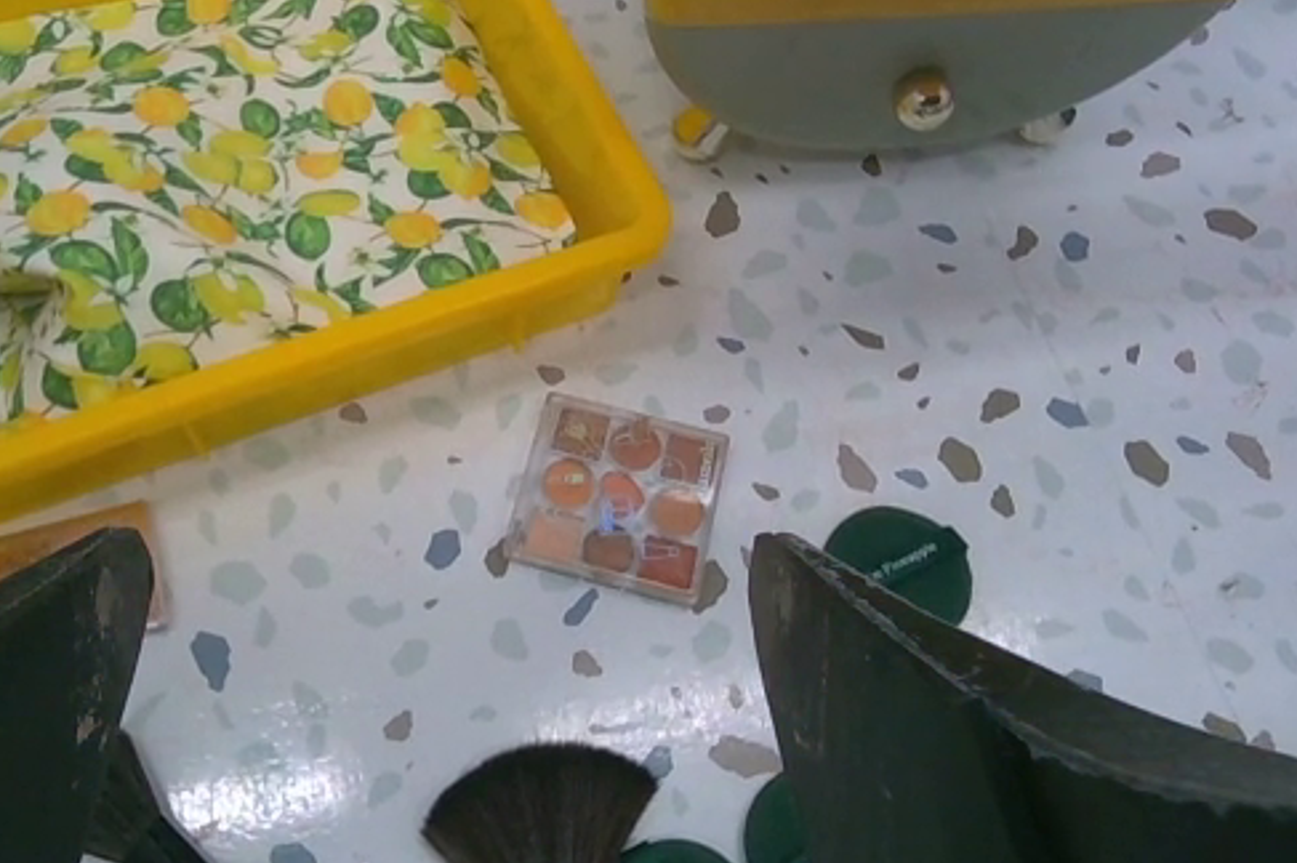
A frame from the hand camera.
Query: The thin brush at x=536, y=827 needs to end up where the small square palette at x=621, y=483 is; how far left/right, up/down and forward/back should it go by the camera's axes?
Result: Right by 0.033 m, up by 0.102 m and forward by 0.056 m.
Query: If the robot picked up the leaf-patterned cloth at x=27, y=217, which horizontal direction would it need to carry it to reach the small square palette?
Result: Right.
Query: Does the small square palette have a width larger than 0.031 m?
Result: Yes.
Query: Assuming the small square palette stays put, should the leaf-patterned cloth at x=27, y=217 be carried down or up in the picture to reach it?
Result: Down.
